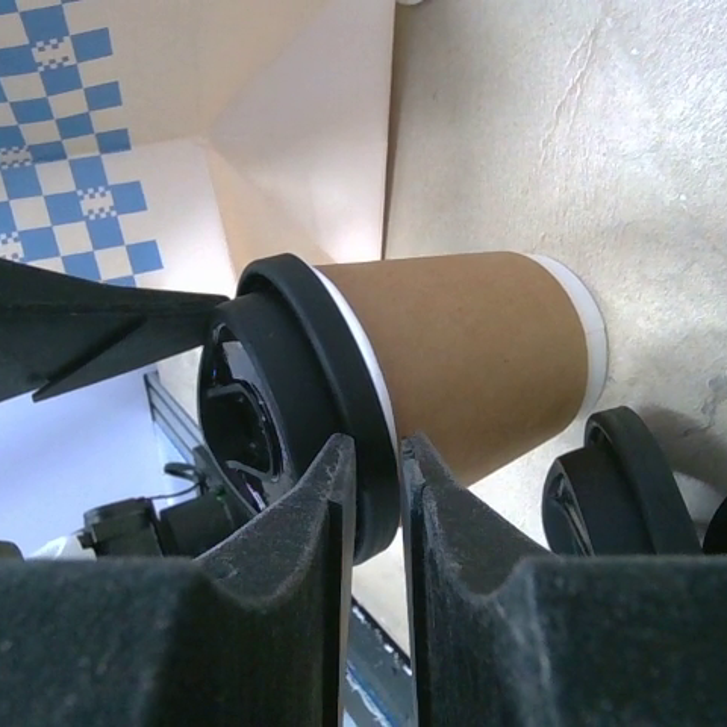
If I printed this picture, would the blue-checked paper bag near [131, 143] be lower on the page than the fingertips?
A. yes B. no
B
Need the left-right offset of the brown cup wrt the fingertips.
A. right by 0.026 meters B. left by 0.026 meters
A
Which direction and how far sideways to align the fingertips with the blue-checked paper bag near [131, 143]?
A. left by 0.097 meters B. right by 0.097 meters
A
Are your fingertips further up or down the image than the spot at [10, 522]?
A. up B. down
A
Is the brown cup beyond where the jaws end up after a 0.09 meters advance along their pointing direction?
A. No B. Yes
A
